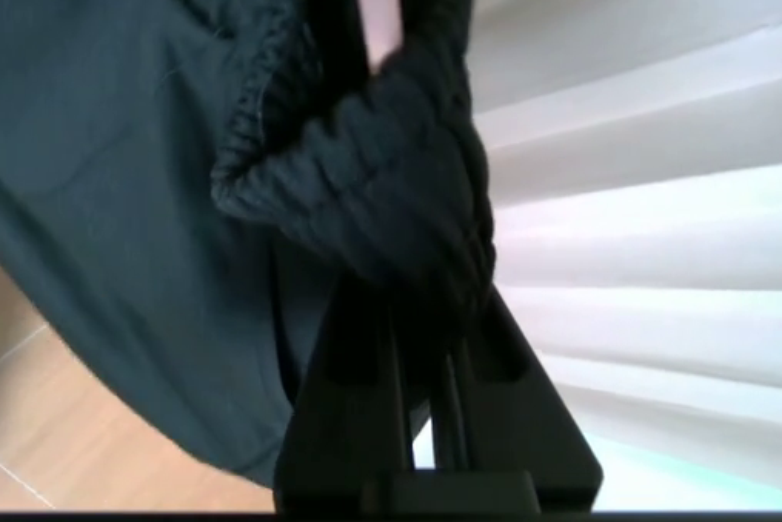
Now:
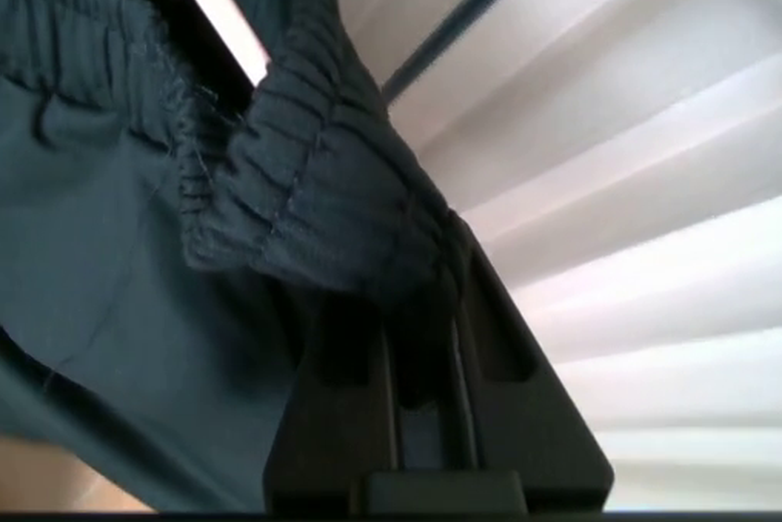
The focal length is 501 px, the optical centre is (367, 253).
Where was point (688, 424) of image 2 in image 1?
[637, 362]
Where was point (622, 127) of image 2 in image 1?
[680, 49]
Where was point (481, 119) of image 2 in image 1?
[523, 9]
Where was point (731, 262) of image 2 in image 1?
[740, 219]
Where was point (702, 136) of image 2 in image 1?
[766, 77]
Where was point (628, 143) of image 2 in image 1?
[680, 70]
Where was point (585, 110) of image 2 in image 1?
[646, 21]
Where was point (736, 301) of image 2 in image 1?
[729, 257]
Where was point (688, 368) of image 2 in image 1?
[656, 313]
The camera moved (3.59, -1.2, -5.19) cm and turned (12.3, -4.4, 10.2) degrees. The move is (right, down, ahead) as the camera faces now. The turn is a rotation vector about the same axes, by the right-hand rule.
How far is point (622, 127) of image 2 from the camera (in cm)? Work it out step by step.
Match in image 1: (680, 49)
Lens distortion: small
Without the rotation = (680, 49) rotated by (-12.3, 4.4, -10.2) degrees = (679, 106)
Shift in x = 679 - 622 = 57 px
Pixels from centre = 679 - 367 = 312 px
Depth = (focal length * move right - pixels from centre * move ahead) / shift = (501 * 3.59 - 312 * (-5.19)) / 57 = (1798.59 - (-1619.28)) / 57 = 3417.87 / 57 = 60.0 cm
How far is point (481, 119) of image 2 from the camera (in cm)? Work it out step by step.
Match in image 1: (523, 9)
Lens distortion: small
Without the rotation = (523, 9) rotated by (-12.3, 4.4, -10.2) degrees = (517, 102)
Shift in x = 517 - 481 = 36 px
Pixels from centre = 517 - 367 = 150 px
Depth = (focal length * move right - pixels from centre * move ahead) / shift = (501 * 3.59 - 150 * (-5.19)) / 36 = (1798.59 - (-778.5)) / 36 = 2577.09 / 36 = 71.6 cm
